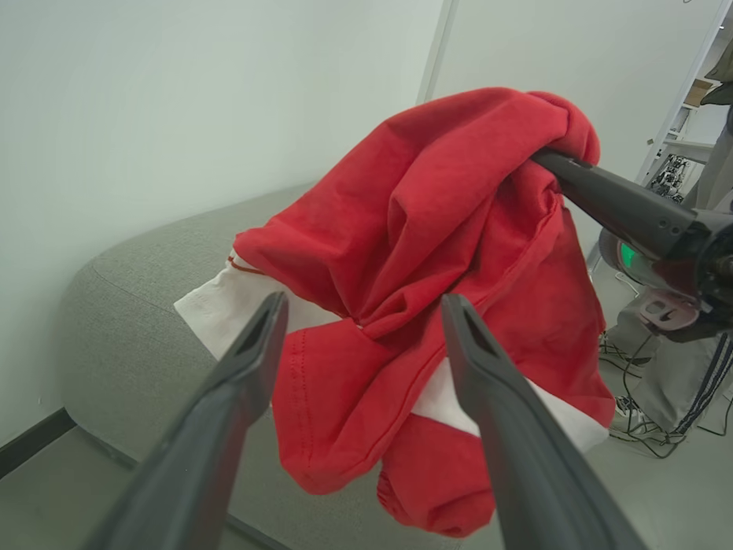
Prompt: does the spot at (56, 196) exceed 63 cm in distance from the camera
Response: no

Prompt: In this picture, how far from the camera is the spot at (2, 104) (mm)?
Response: Close to 381 mm.

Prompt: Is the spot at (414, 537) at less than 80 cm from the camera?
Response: yes

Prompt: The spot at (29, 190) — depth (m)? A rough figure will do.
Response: Depth: 0.44 m.

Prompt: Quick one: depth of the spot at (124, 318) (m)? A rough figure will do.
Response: Its depth is about 0.43 m.

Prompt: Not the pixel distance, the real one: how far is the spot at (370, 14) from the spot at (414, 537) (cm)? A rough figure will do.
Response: Just about 113 cm.

